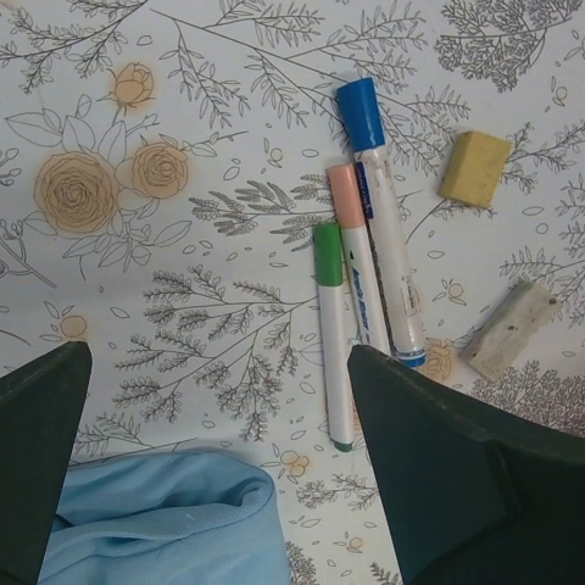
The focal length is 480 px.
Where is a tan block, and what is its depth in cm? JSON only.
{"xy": [475, 167], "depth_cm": 22.7}
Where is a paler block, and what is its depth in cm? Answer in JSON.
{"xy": [508, 329], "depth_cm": 24.7}
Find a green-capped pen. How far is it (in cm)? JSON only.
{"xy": [334, 329], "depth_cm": 24.3}
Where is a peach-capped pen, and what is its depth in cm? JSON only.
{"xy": [355, 262], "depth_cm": 23.6}
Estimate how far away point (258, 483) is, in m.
0.235
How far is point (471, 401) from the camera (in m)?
0.096
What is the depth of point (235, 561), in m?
0.247
